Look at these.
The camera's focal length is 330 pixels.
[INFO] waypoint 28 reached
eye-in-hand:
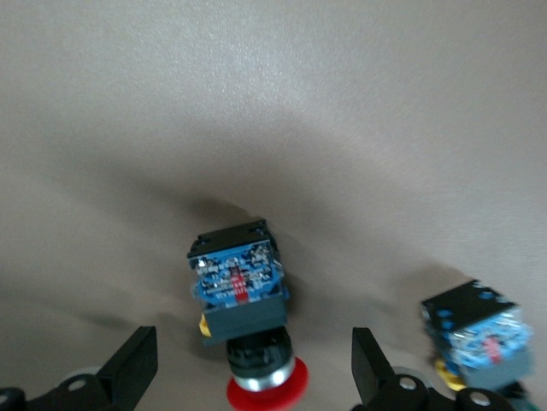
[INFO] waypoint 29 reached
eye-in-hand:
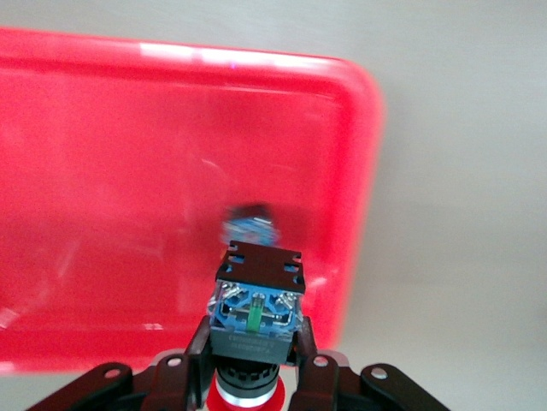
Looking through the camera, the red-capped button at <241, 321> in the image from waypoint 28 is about 15.3 cm away.
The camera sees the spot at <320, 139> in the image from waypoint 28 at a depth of 15.1 cm.
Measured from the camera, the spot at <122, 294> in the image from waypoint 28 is 16.2 cm away.
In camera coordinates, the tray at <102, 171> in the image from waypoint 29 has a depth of 25.4 cm.
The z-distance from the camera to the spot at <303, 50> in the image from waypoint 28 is 14.1 cm.
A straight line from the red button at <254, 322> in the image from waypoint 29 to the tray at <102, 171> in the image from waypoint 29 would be 18.5 cm long.
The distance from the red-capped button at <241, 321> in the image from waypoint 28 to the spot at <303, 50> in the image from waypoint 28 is 12.3 cm.
